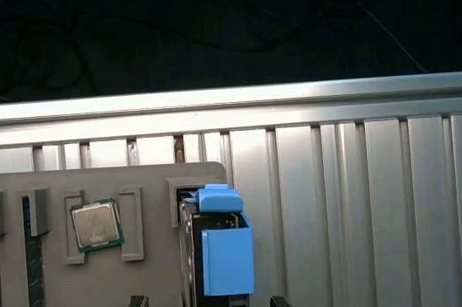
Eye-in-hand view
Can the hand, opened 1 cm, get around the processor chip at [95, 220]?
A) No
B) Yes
A
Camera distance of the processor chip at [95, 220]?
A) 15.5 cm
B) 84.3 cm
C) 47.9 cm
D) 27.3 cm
D
